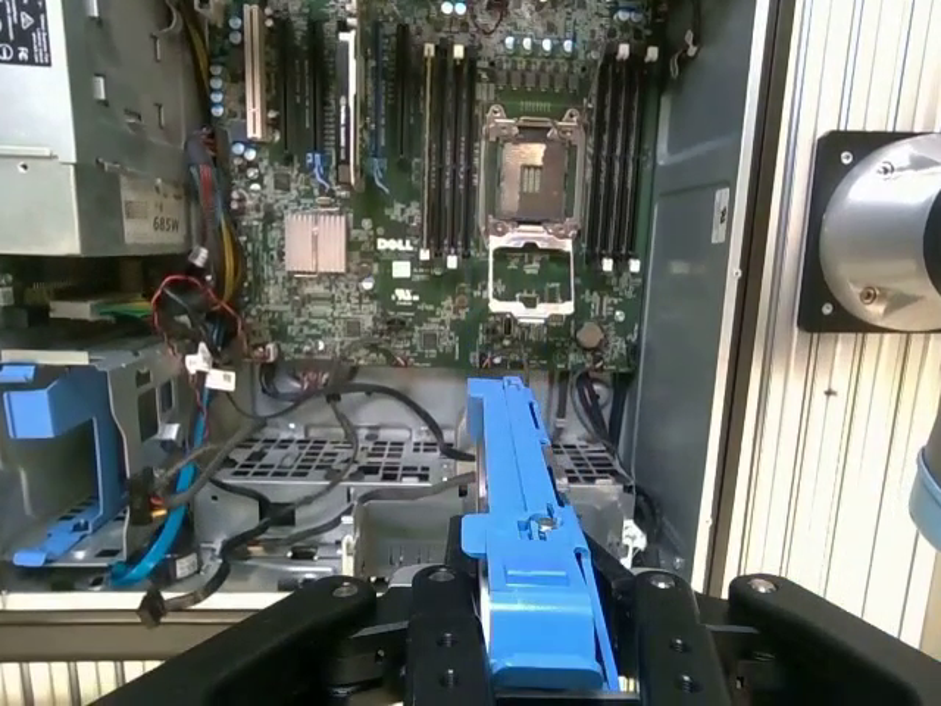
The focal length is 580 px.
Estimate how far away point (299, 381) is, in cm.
46.9
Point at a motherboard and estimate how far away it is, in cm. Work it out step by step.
Pixel: (438, 161)
Endpoints: (230, 186), (649, 186)
Span in pixels = 649 - 230 = 419 px
Real span ≈ 31.5 cm
Distance = focal length · real span / span in pixels = 580 · 31.5 / 419 = 43.6 cm
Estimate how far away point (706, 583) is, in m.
0.342
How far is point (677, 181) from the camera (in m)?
0.406
